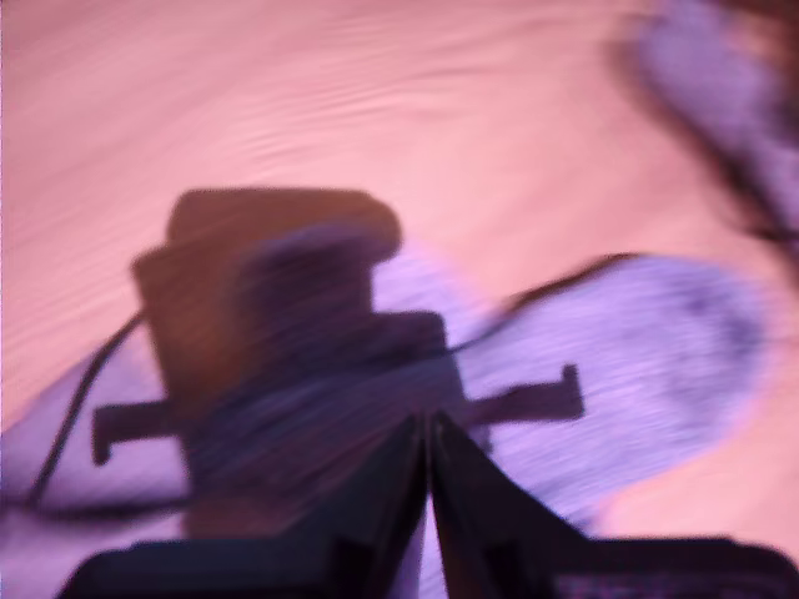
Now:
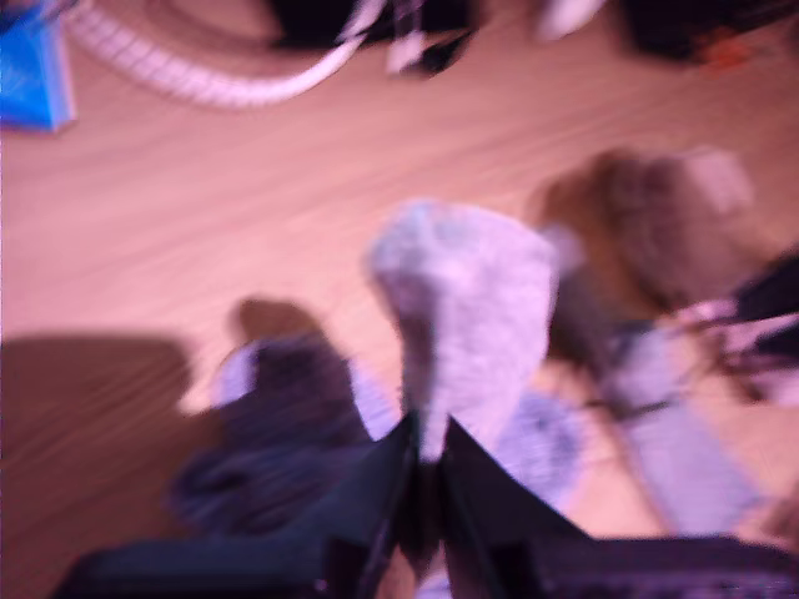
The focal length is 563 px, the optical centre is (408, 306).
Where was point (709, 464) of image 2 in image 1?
out of view
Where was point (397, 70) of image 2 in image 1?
out of view
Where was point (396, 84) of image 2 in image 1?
out of view
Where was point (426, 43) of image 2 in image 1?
out of view
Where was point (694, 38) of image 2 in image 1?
out of view
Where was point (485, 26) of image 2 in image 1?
out of view
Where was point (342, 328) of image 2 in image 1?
[399, 204]
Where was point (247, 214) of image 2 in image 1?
[254, 63]
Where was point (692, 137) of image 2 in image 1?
out of view
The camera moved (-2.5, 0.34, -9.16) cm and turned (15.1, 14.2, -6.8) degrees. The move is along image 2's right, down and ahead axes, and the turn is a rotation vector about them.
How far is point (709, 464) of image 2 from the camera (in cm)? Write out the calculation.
Same point in image 1: out of view, so can't triangulate
Depth by eye: about 39.0 cm
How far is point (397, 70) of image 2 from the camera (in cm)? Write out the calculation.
Same point in image 1: out of view, so can't triangulate
Depth by eye: about 43.0 cm
